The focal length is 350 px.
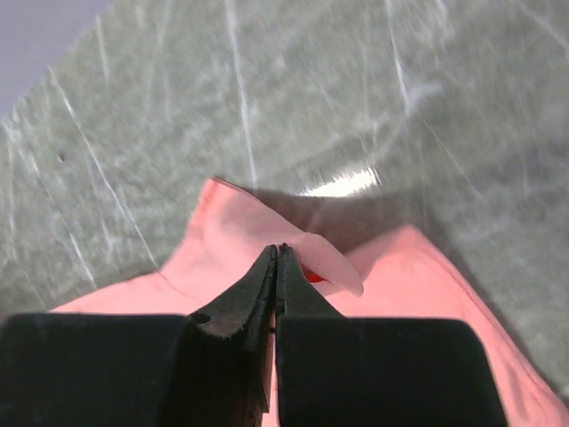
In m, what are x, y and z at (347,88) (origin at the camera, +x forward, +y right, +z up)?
(0.229, 0.036, 0.081)

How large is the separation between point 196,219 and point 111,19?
197 millimetres

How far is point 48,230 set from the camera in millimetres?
418

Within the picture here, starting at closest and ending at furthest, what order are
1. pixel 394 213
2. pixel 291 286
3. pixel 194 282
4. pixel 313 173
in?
pixel 291 286 < pixel 394 213 < pixel 313 173 < pixel 194 282

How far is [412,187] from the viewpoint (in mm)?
221

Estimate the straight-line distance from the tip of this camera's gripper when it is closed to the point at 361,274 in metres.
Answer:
0.114

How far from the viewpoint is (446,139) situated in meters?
0.208

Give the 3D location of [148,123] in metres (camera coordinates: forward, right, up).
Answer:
(0.314, -0.129, 0.080)

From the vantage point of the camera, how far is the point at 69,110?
0.361 meters

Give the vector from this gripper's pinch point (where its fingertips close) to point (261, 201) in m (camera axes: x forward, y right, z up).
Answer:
(0.124, -0.018, 0.026)

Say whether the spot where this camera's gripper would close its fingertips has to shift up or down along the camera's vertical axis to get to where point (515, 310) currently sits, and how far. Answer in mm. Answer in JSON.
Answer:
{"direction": "down", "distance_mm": 40}

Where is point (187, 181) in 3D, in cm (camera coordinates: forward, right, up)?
(30.5, -9.1, 2.6)

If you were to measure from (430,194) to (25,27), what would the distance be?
370 millimetres

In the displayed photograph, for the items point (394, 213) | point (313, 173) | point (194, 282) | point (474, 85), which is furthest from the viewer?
point (194, 282)

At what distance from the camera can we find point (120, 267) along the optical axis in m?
0.367

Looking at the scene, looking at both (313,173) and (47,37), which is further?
(47,37)

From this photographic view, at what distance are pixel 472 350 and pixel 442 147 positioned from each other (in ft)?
0.652

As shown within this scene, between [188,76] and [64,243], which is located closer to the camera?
[188,76]

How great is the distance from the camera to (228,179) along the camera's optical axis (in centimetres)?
28.4

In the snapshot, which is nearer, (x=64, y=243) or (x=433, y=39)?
(x=433, y=39)

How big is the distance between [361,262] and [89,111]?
304mm

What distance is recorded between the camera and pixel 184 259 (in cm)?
32.0

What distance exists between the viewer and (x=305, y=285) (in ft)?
0.331

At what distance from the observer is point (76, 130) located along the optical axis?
1.184 ft

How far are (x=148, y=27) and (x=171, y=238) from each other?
18.5cm

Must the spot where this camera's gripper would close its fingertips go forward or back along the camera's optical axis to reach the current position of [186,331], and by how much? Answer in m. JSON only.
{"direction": "back", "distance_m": 0.114}

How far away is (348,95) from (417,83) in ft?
0.143
